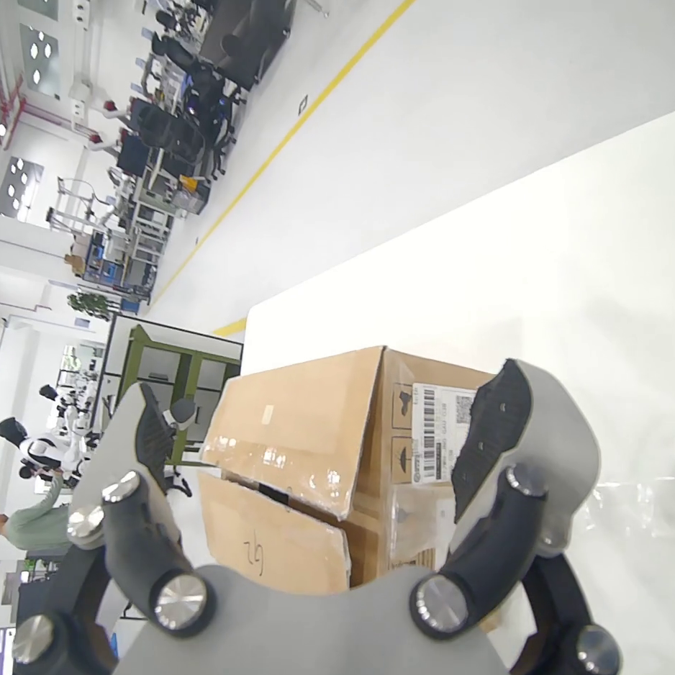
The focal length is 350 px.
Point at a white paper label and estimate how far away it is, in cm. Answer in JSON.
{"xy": [439, 407], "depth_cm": 26.8}
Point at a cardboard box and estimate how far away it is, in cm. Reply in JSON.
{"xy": [311, 444], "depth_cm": 27.3}
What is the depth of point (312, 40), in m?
2.648
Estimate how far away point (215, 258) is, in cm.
354.8
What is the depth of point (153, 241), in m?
5.210
